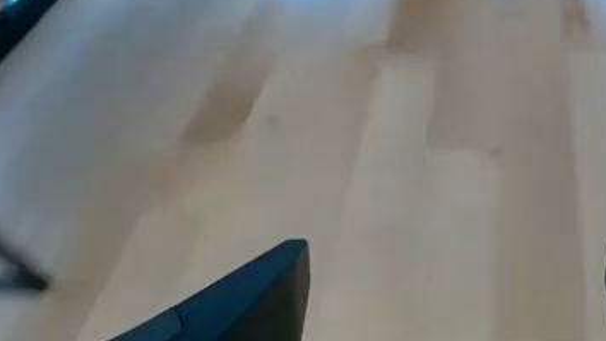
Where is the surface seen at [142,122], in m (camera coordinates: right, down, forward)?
(-0.124, -0.038, 0.467)

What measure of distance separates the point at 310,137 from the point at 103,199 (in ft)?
0.498

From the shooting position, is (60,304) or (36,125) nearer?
(60,304)

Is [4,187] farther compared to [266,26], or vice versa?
[266,26]

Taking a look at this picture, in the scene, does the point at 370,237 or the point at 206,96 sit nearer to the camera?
the point at 370,237

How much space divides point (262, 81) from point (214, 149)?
7.6 cm

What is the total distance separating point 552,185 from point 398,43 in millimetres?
188

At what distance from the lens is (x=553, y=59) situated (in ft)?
1.264

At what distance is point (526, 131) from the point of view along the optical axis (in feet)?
1.145

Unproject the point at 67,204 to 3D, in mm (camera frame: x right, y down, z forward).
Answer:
(-164, 24, 427)

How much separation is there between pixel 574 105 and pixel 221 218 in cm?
24.8

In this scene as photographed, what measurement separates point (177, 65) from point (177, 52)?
0.021m

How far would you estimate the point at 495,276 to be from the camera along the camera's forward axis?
0.952 ft

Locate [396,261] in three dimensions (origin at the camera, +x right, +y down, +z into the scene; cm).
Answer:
(5.4, 5.2, 31.6)

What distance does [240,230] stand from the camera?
1.196 ft

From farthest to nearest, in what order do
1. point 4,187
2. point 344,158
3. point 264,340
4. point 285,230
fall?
point 4,187, point 344,158, point 285,230, point 264,340

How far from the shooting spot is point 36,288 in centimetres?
37.8

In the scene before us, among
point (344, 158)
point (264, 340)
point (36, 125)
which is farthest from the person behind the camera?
point (36, 125)

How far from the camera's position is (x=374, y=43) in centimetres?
45.5

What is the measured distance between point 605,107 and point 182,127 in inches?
12.25

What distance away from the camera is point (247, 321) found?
79 millimetres

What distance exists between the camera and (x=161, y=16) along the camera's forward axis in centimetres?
57.3

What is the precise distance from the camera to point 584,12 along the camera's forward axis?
16.09 inches
